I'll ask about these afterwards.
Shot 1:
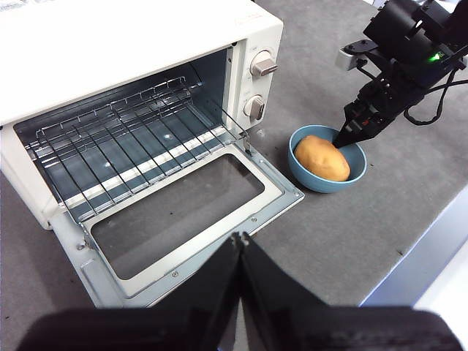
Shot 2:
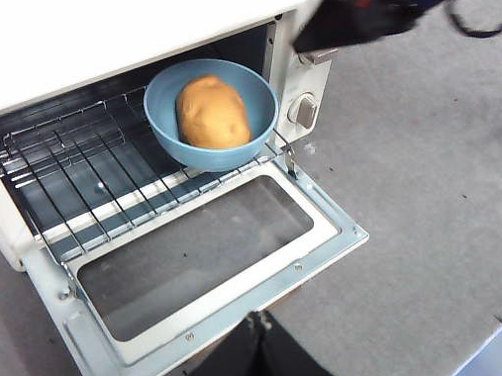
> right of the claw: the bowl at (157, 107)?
no
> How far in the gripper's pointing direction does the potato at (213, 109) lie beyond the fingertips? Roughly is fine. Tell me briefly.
30 centimeters.
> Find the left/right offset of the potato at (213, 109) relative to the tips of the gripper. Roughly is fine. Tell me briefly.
4 centimeters to the left.
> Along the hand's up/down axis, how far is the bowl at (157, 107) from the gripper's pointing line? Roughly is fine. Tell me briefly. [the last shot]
Looks like 4 centimeters up.
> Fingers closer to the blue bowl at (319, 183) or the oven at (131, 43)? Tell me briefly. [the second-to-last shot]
Looks like the oven.
